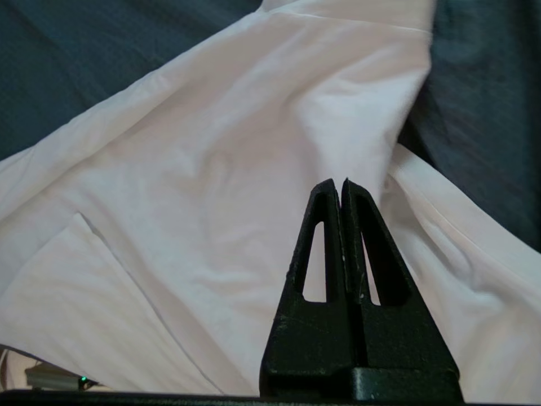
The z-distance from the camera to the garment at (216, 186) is 311mm.
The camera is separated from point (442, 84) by 244mm.
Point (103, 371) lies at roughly 372mm from the camera.
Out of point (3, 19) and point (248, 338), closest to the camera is point (248, 338).
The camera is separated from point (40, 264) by 396mm.
